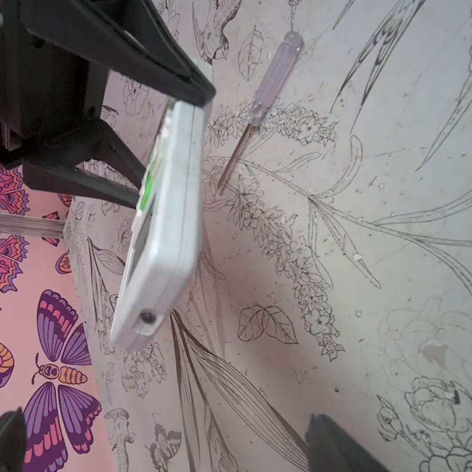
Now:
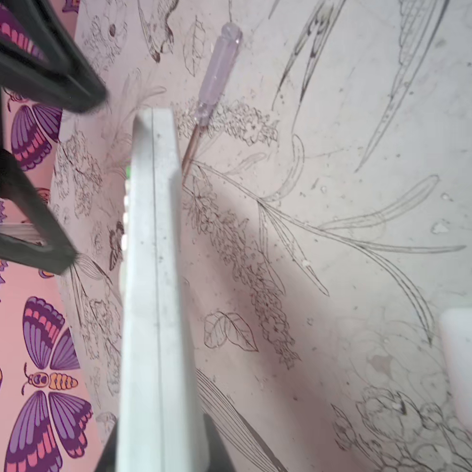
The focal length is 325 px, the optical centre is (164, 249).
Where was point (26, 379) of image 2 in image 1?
[37, 369]
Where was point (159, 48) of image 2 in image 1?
[212, 54]
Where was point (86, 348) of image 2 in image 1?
[101, 343]
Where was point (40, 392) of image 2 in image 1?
[49, 383]
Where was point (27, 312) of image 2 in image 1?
[41, 304]
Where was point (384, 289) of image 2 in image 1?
[442, 280]
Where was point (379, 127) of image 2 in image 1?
[444, 129]
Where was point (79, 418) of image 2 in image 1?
[87, 414]
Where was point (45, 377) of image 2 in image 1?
[55, 369]
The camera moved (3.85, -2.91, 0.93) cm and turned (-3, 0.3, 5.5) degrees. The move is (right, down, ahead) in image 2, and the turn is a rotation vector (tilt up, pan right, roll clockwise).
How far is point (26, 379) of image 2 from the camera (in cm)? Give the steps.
In image 1: (37, 369)
Lens distortion: small, but non-square pixels can throw off triangulation
Depth by eye ≈ 62.6 cm
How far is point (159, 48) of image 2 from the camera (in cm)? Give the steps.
In image 1: (212, 54)
Lens distortion: small, but non-square pixels can throw off triangulation
Depth by eye ≈ 35.9 cm
